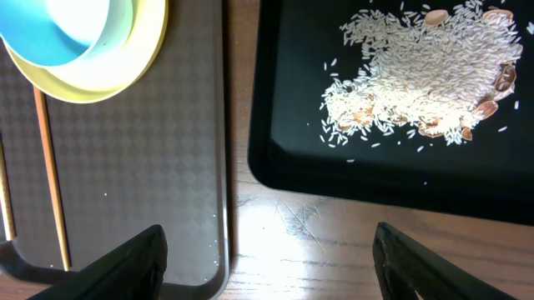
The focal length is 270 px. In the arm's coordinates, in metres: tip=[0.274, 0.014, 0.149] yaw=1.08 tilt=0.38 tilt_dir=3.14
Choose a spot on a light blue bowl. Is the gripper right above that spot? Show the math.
Light blue bowl: at (32, 33)
Where the gripper would land: (297, 170)
Error right in the image ~ -0.248 m
Error up in the image ~ 0.127 m
Image right, in the arm's axes = (cos(yaw), sin(yaw)) = (cos(1.08), sin(1.08)) = (0.471, 0.882)
Image up, in the arm's axes = (-sin(yaw), cos(yaw)) = (-0.882, 0.471)
Move = error right * image right + error up * image up = -0.248 * (0.471, 0.882) + 0.127 * (-0.882, 0.471) = (-0.229, -0.159) m
Target = tip + move = (0.274, 0.014) + (-0.229, -0.159) = (0.045, -0.145) m
Distance to move = sqrt((-0.229)**2 + (-0.159)**2) = 0.279 m
Lined up (within 0.02 m)? 0.279 >= 0.02, so no
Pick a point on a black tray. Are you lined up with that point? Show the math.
Black tray: at (465, 179)
Where the gripper would land: (297, 170)
Error right in the image ~ 0.140 m
Error up in the image ~ -0.003 m
Image right, in the arm's axes = (cos(yaw), sin(yaw)) = (cos(1.08), sin(1.08)) = (0.471, 0.882)
Image up, in the arm's axes = (-sin(yaw), cos(yaw)) = (-0.882, 0.471)
Move = error right * image right + error up * image up = 0.140 * (0.471, 0.882) + (-0.003) * (-0.882, 0.471) = (0.069, 0.122) m
Target = tip + move = (0.274, 0.014) + (0.069, 0.122) = (0.343, 0.136) m
Distance to move = sqrt(0.069**2 + 0.122**2) = 0.140 m
Lined up (within 0.02 m)? 0.140 >= 0.02, so no
